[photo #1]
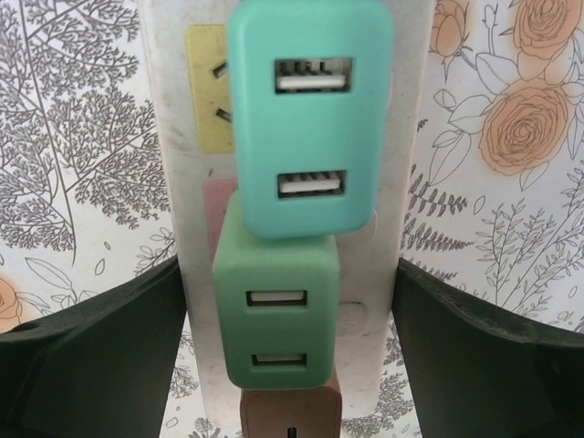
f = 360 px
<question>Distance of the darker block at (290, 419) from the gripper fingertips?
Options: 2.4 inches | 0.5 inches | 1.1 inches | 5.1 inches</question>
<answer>2.4 inches</answer>
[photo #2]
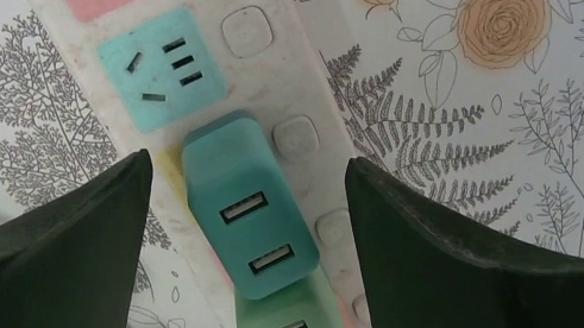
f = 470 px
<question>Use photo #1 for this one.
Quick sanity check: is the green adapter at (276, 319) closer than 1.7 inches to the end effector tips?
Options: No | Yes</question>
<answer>No</answer>
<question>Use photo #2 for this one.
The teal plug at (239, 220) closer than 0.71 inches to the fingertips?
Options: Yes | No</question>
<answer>No</answer>
